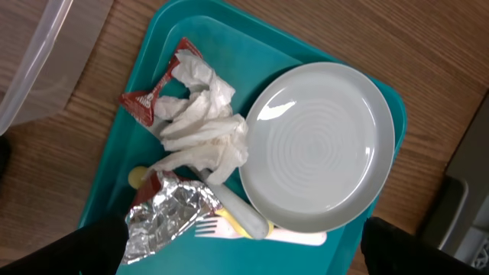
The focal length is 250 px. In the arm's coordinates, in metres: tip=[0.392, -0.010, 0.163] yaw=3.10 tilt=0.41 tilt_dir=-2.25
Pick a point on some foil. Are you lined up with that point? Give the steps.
Foil: at (184, 202)
Going straight down, the gripper lands at: (209, 160)
Offset right in the picture ≈ -0.021 m
Offset up in the picture ≈ -0.039 m
Picture right, in the arm's axes = (cos(yaw), sin(yaw)) = (cos(3.10), sin(3.10)) = (-0.999, 0.042)
Picture up, in the arm's axes = (-sin(yaw), cos(yaw)) = (-0.042, -0.999)
Move = offset right * picture right + offset up * picture up = -0.021 * (-0.999, 0.042) + (-0.039) * (-0.042, -0.999) = (0.023, 0.038) m
Target = tip + move = (0.392, -0.010) + (0.023, 0.038) = (0.415, 0.028) m
Length of the move = sqrt(0.023^2 + 0.038^2) = 0.044 m
Lined up (within 0.02 m)? 0.044 >= 0.02, so no
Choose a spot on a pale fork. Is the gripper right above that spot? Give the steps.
Pale fork: at (215, 228)
Going straight down, the gripper lands at: (209, 160)
Offset right in the picture ≈ 0.010 m
Offset up in the picture ≈ -0.085 m
Picture right, in the arm's axes = (cos(yaw), sin(yaw)) = (cos(3.10), sin(3.10)) = (-0.999, 0.042)
Picture up, in the arm's axes = (-sin(yaw), cos(yaw)) = (-0.042, -0.999)
Move = offset right * picture right + offset up * picture up = 0.010 * (-0.999, 0.042) + (-0.085) * (-0.042, -0.999) = (-0.006, 0.085) m
Target = tip + move = (0.392, -0.010) + (-0.006, 0.085) = (0.386, 0.075) m
Length of the move = sqrt((-0.006)^2 + 0.085^2) = 0.085 m
Lined up (within 0.02 m)? 0.085 >= 0.02, so no
